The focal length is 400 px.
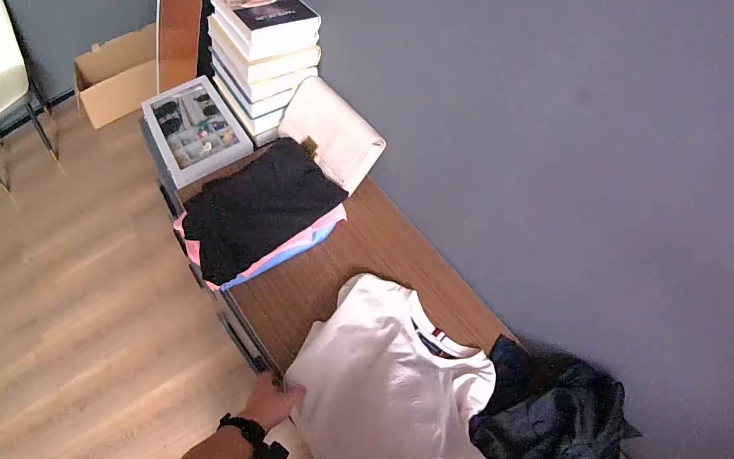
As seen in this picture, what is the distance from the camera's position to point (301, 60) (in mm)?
795

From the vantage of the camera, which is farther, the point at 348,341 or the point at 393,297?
the point at 393,297

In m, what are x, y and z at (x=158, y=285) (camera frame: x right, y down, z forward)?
(-0.824, 0.227, 1.425)

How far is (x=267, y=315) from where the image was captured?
723mm

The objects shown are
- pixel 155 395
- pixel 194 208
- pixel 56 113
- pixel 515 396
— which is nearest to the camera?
pixel 515 396

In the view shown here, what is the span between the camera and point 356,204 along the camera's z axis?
2.766 ft

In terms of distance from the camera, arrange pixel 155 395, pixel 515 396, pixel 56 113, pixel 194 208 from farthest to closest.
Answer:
1. pixel 56 113
2. pixel 155 395
3. pixel 194 208
4. pixel 515 396

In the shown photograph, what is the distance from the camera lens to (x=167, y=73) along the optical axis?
1.418m

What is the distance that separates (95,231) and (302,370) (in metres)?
1.385

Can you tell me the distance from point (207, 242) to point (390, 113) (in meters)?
0.433

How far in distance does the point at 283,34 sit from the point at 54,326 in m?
1.334

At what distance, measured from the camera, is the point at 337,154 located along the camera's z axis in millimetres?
794

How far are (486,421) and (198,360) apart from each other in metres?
1.050

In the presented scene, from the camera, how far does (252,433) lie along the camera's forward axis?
0.474 m

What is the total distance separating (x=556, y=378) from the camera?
63.3 centimetres

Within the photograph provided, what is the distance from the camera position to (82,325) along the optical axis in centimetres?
119.9

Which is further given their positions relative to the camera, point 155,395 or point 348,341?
point 155,395

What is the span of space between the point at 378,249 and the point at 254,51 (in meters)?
0.471

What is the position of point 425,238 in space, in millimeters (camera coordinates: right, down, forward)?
(120, 18, 821)

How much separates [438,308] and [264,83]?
0.580m

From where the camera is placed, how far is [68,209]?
1.501 meters

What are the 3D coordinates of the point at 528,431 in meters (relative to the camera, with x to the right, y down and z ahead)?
(0.261, 0.343, 0.574)

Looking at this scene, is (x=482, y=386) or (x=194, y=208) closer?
(x=482, y=386)
